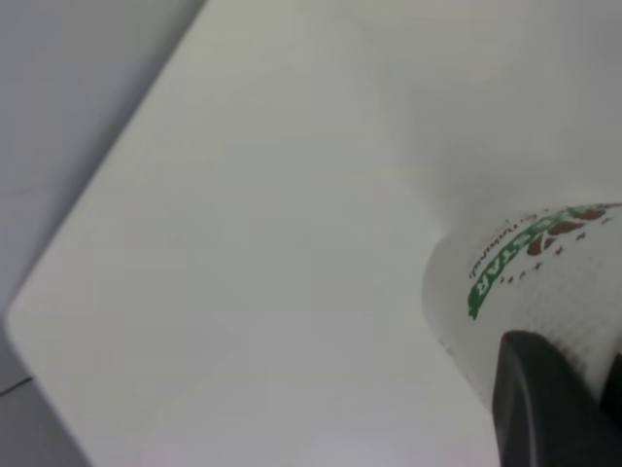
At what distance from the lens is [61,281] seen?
48.9 centimetres

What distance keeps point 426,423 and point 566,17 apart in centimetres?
23.1

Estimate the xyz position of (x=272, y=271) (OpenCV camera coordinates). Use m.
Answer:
(-0.029, 0.020, 0.382)

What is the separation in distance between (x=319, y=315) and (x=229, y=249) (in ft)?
0.247

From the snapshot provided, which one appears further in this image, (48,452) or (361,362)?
(48,452)

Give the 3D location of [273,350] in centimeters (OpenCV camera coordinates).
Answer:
(-2.9, 7.4, 39.9)

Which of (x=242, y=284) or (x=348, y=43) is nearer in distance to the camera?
(x=348, y=43)

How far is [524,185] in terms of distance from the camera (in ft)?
0.959

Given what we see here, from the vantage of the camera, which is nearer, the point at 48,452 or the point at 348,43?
the point at 348,43

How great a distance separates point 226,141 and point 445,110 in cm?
14.1

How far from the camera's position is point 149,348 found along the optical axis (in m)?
0.459

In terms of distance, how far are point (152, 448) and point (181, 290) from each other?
0.495ft

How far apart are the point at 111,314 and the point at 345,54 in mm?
280

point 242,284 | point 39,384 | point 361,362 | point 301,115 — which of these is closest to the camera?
point 301,115

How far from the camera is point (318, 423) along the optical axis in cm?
39.7

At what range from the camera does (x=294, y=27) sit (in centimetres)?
33.0

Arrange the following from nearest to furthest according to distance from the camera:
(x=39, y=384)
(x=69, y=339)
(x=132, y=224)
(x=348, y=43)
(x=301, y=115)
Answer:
(x=348, y=43) → (x=301, y=115) → (x=132, y=224) → (x=69, y=339) → (x=39, y=384)

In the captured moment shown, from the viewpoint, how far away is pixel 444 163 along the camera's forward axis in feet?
1.011

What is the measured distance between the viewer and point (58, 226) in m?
0.494

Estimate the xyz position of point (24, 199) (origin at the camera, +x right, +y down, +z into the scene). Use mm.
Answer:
(-212, -30, 435)

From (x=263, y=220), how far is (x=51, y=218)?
20.8 centimetres

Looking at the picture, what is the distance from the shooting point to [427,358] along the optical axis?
345 mm

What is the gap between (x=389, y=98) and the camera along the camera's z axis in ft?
1.029
